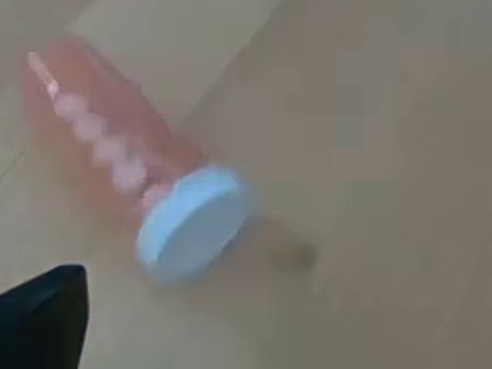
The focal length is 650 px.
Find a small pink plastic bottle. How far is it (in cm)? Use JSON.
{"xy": [110, 148], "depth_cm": 15.7}
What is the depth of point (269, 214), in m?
0.157
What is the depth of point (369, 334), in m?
0.142
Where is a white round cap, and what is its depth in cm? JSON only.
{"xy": [194, 218], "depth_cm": 13.6}
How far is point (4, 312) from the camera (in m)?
0.086
